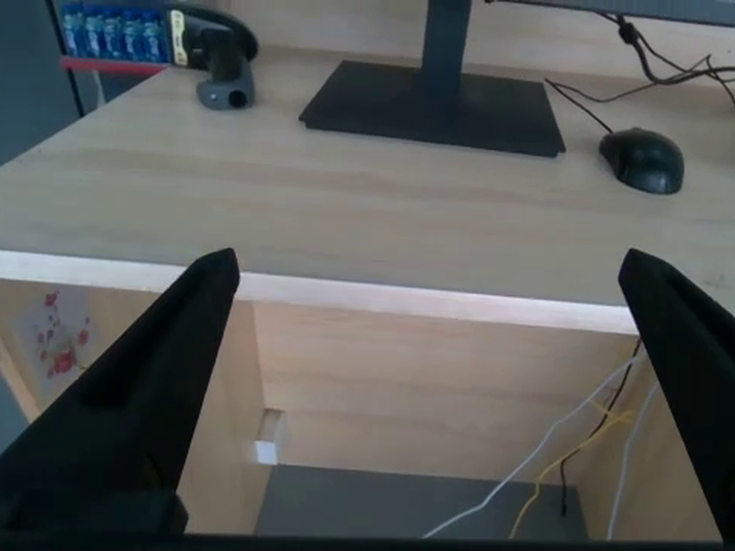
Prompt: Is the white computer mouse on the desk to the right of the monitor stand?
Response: It's to the right, but the mouse is black.

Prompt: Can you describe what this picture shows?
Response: A gripper's two black fingers reach toward a light wooden desk that holds a monitor stand, a computer mouse and a handheld scanner, with loose cables hanging underneath.

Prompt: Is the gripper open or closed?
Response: The gripper is open, with its two black fingers far apart.

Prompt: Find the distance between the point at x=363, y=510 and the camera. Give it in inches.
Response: 44.5 inches

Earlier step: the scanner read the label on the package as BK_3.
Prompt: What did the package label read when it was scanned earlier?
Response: BK_3

